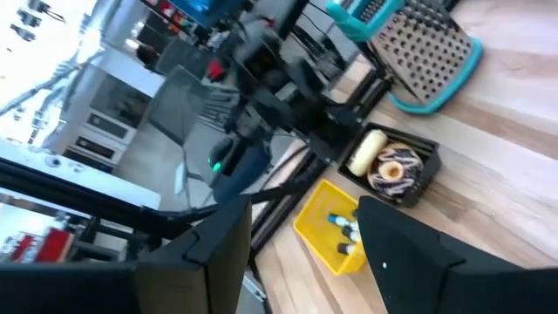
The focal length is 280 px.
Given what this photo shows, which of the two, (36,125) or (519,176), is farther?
(36,125)

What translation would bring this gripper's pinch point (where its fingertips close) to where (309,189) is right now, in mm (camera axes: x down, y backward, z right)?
(52, -533, 56)

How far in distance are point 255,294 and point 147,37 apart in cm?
434.5

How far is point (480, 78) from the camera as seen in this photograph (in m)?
0.454

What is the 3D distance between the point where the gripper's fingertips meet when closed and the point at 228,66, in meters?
0.375

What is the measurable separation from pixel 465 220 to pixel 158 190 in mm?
4659

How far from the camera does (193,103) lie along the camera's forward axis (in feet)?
5.671

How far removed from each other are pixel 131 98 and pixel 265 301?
4638mm

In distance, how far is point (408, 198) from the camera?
0.414 metres

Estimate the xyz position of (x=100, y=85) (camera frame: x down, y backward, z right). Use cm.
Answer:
(-109.7, -424.0, -268.1)

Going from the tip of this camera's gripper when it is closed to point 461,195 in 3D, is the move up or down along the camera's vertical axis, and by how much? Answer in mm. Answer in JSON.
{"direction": "down", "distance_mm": 34}

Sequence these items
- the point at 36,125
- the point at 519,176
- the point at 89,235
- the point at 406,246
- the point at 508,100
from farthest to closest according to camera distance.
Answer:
the point at 36,125 → the point at 89,235 → the point at 508,100 → the point at 519,176 → the point at 406,246

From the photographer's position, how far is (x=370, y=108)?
24.19 inches

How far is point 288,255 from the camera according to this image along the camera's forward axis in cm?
61.4

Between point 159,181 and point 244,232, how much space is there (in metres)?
4.937

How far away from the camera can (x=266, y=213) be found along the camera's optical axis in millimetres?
719

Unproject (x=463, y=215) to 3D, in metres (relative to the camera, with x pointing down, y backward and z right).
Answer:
(0.078, -0.385, 0.250)

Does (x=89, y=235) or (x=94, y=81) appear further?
(x=94, y=81)

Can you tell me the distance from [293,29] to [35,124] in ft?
15.416

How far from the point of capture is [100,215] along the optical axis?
518 millimetres

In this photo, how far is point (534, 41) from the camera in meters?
0.414

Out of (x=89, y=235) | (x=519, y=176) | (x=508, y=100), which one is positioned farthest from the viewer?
(x=89, y=235)

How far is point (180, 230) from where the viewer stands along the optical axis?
0.593 meters

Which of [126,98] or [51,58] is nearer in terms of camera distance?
[51,58]

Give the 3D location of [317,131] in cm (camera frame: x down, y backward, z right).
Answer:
(-5.8, -61.7, 8.2)

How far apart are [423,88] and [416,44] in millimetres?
74

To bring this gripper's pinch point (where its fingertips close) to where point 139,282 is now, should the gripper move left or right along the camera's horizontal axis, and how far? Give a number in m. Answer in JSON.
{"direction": "left", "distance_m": 0.030}
